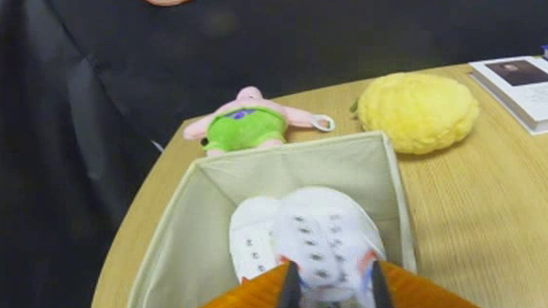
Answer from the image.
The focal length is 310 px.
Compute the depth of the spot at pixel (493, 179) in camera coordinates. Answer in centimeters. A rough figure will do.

About 32 cm.

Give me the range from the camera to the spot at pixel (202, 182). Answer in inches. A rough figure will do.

About 12 in.

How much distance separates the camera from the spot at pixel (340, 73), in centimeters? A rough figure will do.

About 78 cm.

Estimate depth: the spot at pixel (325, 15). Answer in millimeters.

About 676 mm.

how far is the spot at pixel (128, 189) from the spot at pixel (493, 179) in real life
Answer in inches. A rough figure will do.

About 41 in.

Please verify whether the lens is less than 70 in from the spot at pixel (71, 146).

Yes.

